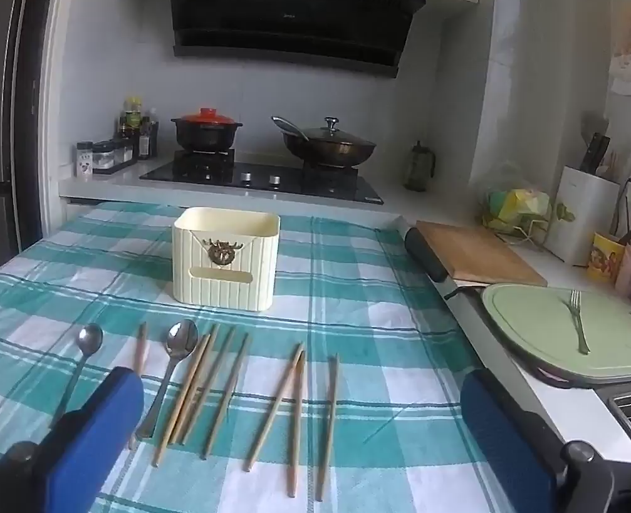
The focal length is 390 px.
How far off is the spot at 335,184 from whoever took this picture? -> about 125.1 centimeters
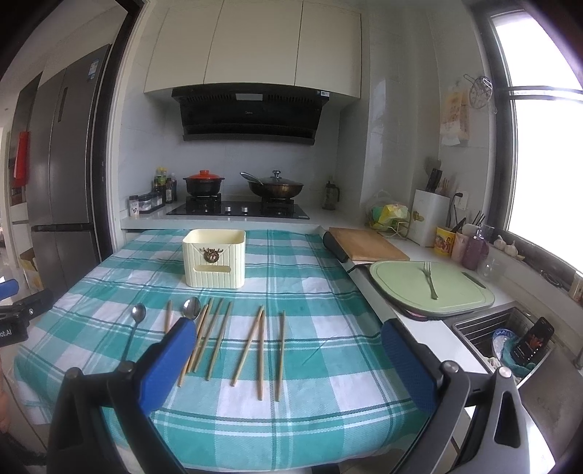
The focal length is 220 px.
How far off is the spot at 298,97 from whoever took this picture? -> about 102.8 centimeters
